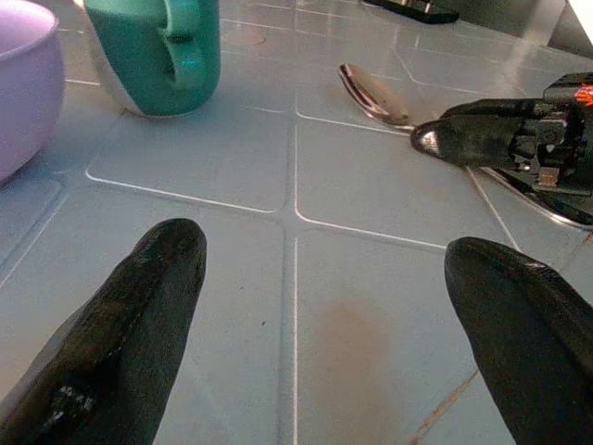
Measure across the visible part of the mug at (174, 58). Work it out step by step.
Physical size ~ 7.1 cm
Endpoints: (94, 58), (220, 58)
Size in pixels = 220 - 94 = 126 px
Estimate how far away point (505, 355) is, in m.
0.076
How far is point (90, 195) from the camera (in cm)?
17.6
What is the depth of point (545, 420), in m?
0.065
